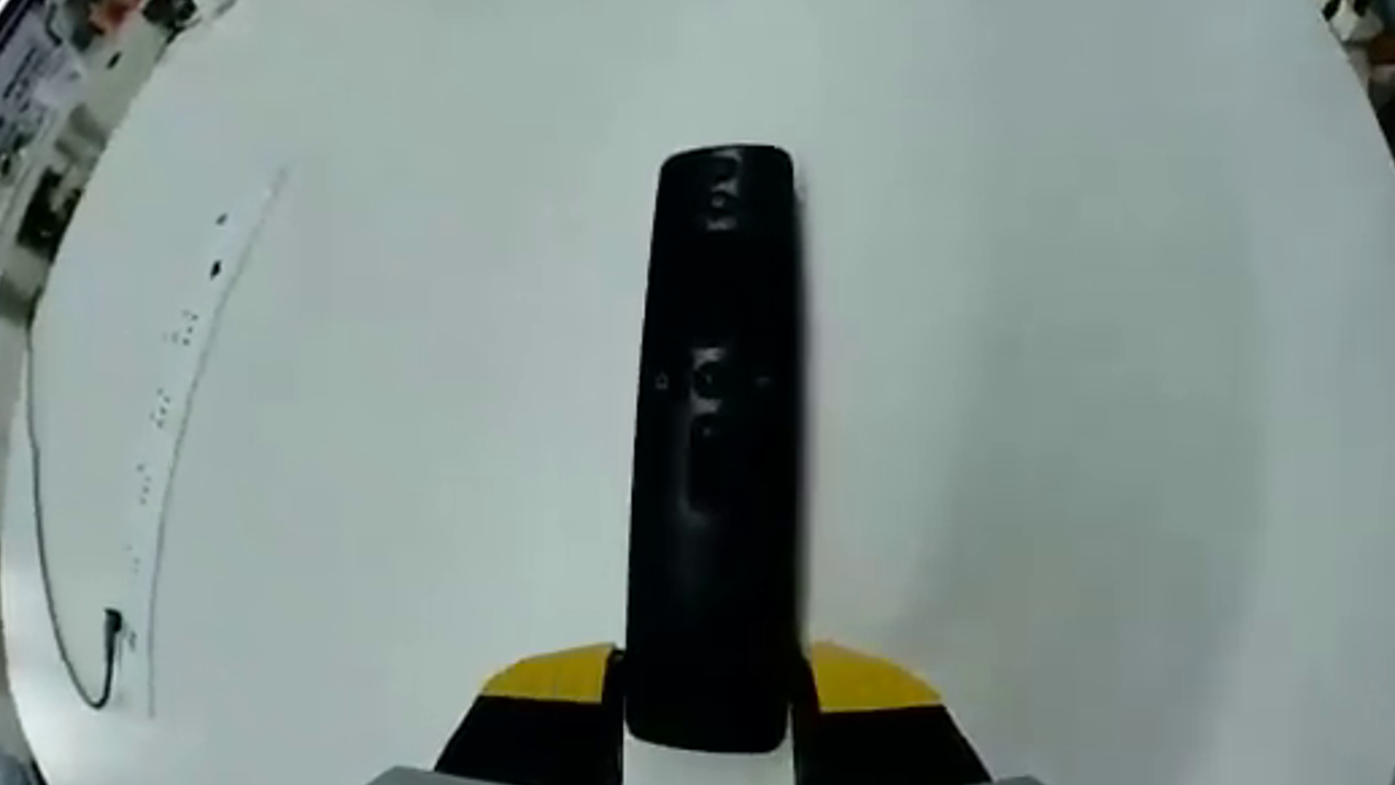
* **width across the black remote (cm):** 3.7
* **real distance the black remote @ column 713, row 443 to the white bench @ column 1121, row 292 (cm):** 12.5
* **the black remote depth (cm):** 11.9
